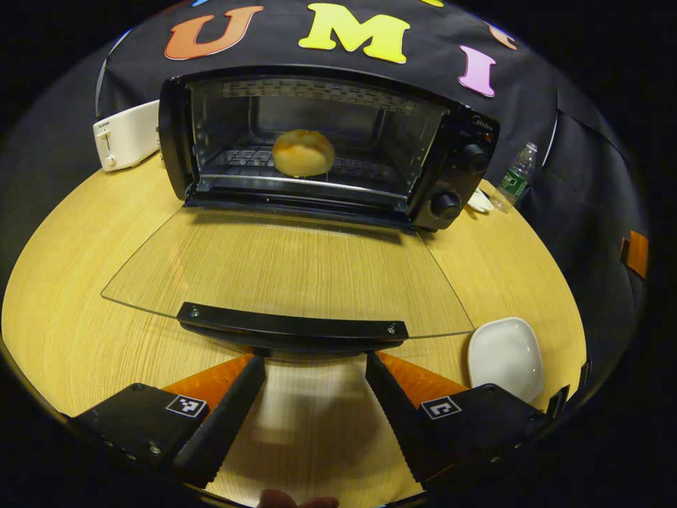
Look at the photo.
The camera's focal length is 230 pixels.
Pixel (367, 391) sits 13 centimetres from the camera.
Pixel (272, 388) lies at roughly 12 centimetres from the camera.
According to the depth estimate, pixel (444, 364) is 15 centimetres from the camera.
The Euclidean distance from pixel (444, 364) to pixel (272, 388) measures 13 centimetres.
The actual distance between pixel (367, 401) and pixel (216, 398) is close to 10 centimetres.
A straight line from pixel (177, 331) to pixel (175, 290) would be 5 centimetres long.
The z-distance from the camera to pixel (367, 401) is 13 centimetres.
